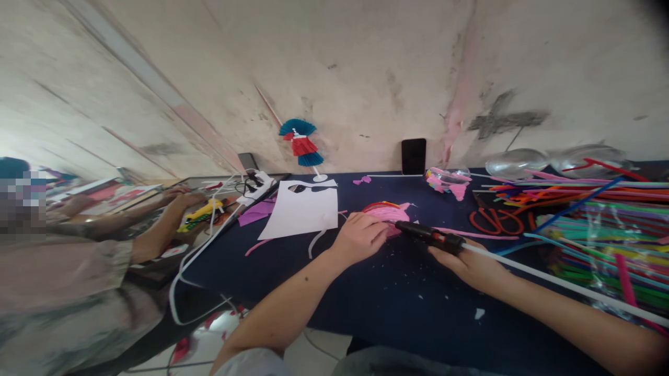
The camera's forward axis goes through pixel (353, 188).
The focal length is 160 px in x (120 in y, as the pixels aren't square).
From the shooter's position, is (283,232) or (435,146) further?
(435,146)

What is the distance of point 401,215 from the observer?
32.4cm

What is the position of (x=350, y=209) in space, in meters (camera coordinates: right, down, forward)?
(-0.008, 0.083, 0.479)

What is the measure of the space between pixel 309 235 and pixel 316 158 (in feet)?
1.157

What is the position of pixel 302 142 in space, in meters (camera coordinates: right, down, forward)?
(-0.166, -0.199, 0.533)

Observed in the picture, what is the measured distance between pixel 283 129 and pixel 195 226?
527 millimetres

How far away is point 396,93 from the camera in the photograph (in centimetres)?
41.6

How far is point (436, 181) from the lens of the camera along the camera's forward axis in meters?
0.421

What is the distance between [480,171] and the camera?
56.1cm

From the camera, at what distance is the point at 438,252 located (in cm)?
22.6

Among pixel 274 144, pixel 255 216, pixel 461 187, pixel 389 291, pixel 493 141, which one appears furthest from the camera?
pixel 274 144

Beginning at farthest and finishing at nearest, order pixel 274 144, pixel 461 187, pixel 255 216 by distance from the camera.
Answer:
pixel 274 144
pixel 255 216
pixel 461 187

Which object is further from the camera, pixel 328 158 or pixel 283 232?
pixel 328 158

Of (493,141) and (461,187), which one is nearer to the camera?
(461,187)

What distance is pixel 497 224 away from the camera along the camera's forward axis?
1.130 ft

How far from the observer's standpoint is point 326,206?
19.72 inches

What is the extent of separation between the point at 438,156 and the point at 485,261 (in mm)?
443

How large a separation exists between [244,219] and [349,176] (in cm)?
41.4

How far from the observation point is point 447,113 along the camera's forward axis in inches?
16.83

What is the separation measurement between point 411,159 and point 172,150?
1252 mm

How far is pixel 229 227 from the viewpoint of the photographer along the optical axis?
1.715ft

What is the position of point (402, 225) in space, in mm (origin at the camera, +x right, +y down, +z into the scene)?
(81, 83, 269)

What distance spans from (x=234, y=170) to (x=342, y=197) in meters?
0.690
